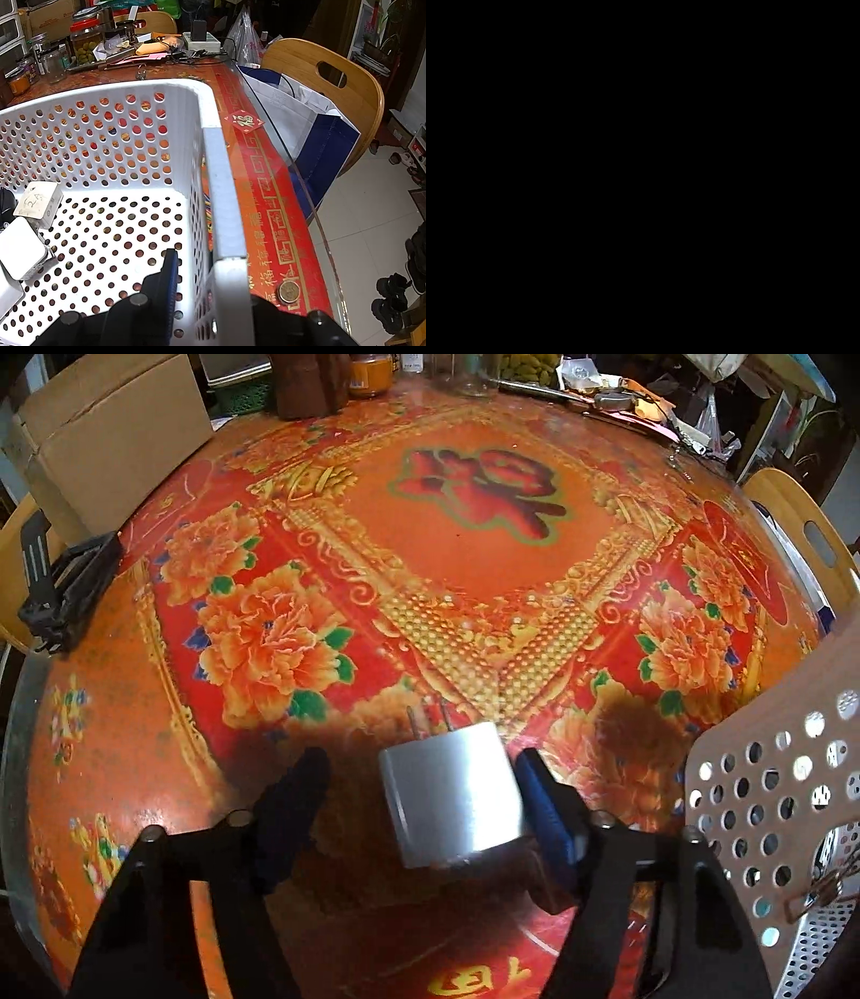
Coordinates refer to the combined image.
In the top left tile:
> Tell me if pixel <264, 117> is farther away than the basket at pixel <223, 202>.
yes
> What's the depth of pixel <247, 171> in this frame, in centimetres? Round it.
29 cm
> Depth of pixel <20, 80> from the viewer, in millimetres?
441 mm
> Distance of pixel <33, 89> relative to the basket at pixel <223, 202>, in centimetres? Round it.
71 cm
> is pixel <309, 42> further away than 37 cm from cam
yes
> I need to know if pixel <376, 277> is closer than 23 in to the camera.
no
